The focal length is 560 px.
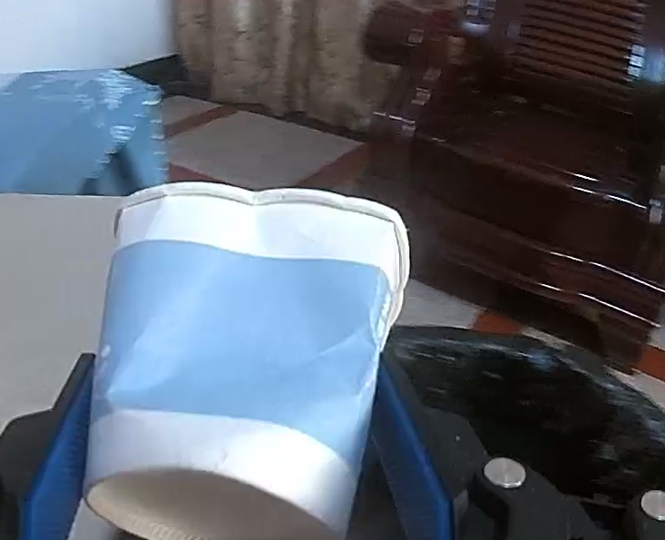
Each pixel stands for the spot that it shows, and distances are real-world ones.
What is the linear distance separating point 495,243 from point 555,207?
0.157 metres

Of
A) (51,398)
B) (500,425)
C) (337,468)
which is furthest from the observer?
(500,425)

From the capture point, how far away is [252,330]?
103 mm

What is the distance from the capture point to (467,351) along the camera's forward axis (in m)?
0.370

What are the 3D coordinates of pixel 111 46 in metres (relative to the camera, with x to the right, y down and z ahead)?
(-0.974, -1.006, 2.215)

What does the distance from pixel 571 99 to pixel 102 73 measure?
1.248 m

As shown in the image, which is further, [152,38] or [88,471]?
[152,38]

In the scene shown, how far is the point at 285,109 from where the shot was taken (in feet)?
7.395

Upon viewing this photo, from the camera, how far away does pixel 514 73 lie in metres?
1.515

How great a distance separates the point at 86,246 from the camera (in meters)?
0.485

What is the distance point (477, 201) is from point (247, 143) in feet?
3.614

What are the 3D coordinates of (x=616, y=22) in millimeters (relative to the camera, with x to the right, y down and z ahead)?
(842, -673, 1330)

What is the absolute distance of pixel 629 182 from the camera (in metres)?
1.082

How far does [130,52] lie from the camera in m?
2.325

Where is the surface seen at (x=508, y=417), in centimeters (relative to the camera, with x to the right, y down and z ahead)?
(12.6, 10.3, 37.1)

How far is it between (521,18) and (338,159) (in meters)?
0.804

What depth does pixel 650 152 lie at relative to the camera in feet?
3.700

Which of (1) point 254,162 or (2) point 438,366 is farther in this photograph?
(1) point 254,162

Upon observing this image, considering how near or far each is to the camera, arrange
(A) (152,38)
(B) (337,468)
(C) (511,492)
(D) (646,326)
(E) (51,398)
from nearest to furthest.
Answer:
(C) (511,492) → (B) (337,468) → (E) (51,398) → (D) (646,326) → (A) (152,38)

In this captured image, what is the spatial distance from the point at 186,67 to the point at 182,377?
2.671 m

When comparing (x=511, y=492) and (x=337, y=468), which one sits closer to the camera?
(x=511, y=492)

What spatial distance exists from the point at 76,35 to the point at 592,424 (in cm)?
236.8

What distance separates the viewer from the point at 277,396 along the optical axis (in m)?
0.095
